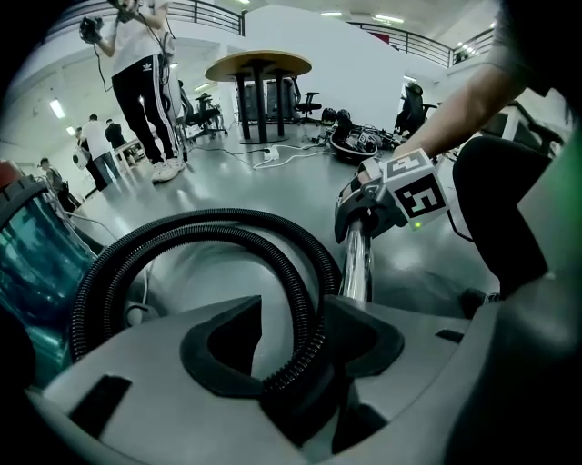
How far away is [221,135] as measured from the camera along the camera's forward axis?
1.949 meters

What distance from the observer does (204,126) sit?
5.804 feet

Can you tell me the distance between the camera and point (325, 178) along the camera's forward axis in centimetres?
63.0

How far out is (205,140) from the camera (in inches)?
71.78

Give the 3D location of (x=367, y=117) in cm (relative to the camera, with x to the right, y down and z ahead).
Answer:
(184.3, -269.2, 250.9)

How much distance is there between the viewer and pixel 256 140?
1.299 metres

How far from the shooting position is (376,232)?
0.784ft

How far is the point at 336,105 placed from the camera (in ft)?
8.301

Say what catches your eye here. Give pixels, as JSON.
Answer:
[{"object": "standing person", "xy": [145, 81]}, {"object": "hose", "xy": [182, 227]}, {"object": "round table", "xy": [260, 66]}]

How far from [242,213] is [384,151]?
1631 millimetres

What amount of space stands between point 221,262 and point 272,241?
144 mm

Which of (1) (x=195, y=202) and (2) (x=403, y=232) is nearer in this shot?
(2) (x=403, y=232)

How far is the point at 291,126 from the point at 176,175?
2386 mm

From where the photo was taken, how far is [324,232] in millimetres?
392

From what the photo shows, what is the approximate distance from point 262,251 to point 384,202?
25.7cm

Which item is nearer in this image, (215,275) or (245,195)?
(215,275)

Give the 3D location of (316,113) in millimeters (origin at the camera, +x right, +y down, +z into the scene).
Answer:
(637, -2944, 2872)

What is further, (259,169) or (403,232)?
(259,169)
